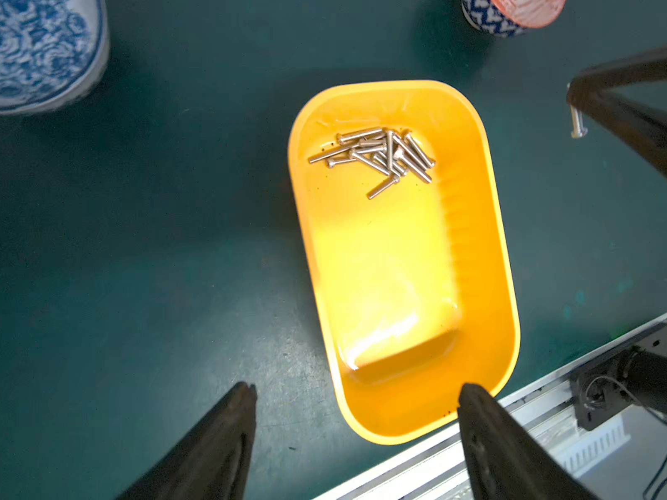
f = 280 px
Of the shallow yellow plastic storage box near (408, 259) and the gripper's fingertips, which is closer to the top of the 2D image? the shallow yellow plastic storage box near (408, 259)
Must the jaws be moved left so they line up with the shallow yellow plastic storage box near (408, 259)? no
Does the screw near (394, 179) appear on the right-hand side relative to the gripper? yes
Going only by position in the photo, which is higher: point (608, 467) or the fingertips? the fingertips
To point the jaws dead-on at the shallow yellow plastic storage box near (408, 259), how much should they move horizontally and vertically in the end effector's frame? 48mm right, then 48mm down
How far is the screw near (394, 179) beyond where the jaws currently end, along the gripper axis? around 197mm
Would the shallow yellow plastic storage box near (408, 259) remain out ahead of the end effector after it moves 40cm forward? no
